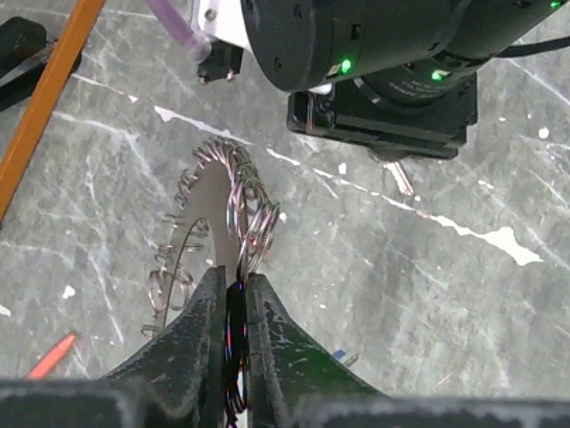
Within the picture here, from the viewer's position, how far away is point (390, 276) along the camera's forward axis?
410 mm

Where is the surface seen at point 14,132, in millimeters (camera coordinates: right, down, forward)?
(-261, -79, 515)

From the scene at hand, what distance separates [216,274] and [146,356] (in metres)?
0.05

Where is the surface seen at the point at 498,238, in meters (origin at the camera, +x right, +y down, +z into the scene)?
(0.148, 0.017, 0.396)

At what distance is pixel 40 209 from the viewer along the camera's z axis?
1.625ft

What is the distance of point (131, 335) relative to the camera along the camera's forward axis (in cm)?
45.4

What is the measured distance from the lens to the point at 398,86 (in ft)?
0.88

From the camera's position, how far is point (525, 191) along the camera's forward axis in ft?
1.30

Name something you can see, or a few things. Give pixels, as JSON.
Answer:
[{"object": "keyring", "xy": [219, 202]}]

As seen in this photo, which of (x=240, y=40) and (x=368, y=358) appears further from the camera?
(x=368, y=358)

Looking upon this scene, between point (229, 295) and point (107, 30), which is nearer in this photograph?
point (229, 295)

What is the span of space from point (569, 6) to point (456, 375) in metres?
0.27

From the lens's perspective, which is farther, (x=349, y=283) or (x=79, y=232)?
(x=79, y=232)

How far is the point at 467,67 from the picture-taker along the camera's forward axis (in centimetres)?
24.6

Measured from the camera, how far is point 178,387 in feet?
0.27

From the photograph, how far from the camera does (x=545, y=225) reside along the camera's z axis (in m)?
0.39

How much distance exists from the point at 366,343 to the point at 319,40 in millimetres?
282

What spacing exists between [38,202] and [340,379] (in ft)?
1.55
